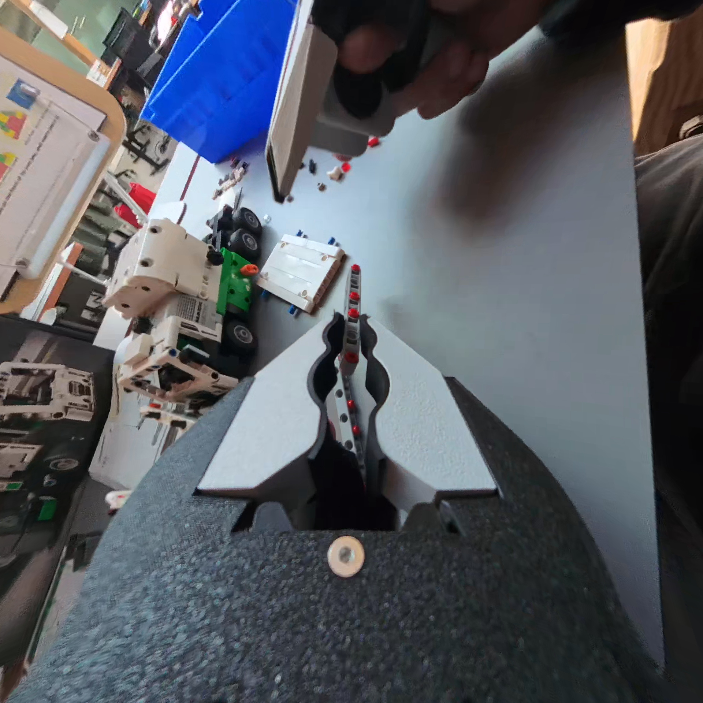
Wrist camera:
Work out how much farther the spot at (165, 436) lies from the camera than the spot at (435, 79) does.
My estimate is 4.7 inches.
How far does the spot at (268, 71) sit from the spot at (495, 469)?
Close to 17.8 inches.
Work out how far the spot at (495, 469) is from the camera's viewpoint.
2.7 inches, roughly.
